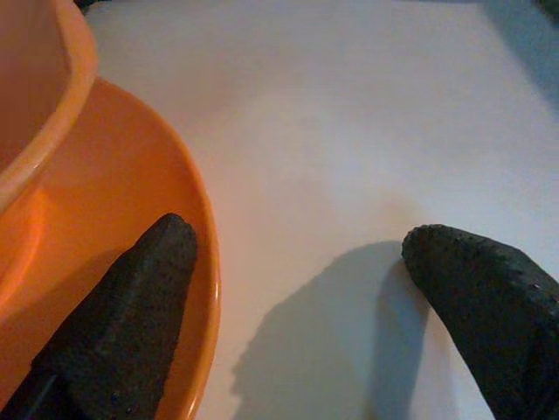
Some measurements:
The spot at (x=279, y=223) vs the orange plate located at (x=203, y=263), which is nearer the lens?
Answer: That's the orange plate located at (x=203, y=263).
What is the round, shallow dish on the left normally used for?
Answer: Holding food or a cup
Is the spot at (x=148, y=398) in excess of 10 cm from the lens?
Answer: Nope.
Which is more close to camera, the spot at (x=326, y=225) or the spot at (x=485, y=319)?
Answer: It's the spot at (x=485, y=319).
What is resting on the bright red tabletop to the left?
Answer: The tabletop is not bright red but a pale whitish grey, and orange dishware rests on its left side.
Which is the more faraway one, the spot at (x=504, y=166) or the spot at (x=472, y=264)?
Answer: The spot at (x=504, y=166), I'd say.
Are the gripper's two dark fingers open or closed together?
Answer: The fingers are open, with a wide gap between them.
